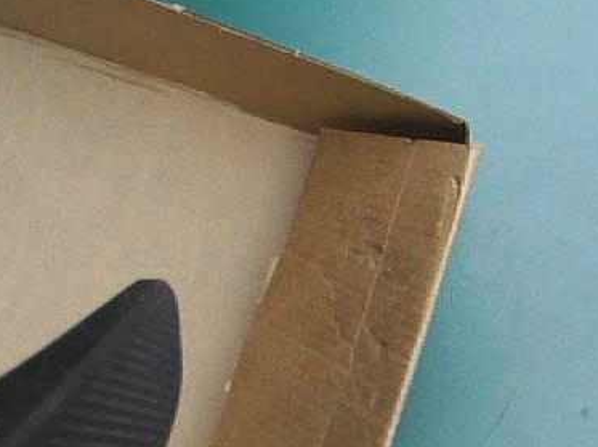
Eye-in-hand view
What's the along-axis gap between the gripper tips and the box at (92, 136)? About 22.7 cm.
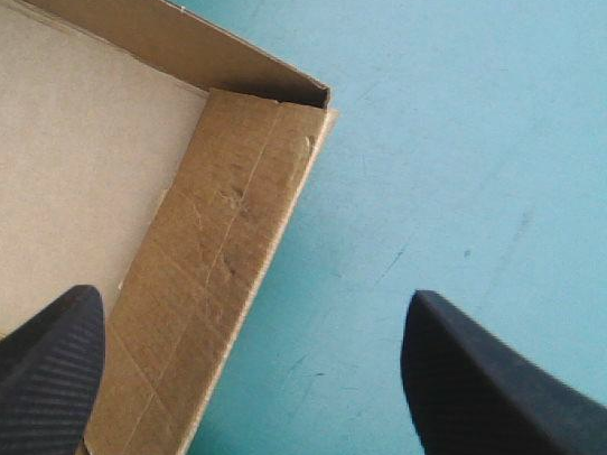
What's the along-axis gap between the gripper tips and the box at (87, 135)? About 19.6 cm.
